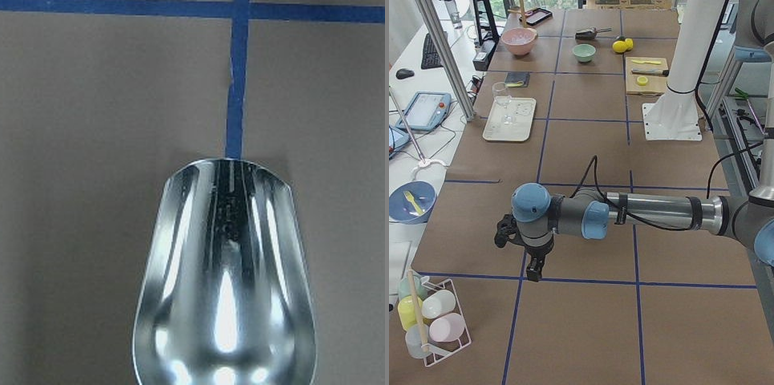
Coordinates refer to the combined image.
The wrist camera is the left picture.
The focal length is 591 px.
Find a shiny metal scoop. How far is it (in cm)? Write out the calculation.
Position in the image: (225, 303)
Endpoints: (141, 292), (310, 292)
Size in the image = 310 - 141 = 169 px
True size ≈ 9.4 cm
Distance from the camera = focal length · true size / size in the image = 591 · 9.4 / 169 = 32.9 cm
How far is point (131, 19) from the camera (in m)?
0.363
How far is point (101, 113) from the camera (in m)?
0.364
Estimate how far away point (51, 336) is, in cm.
36.3
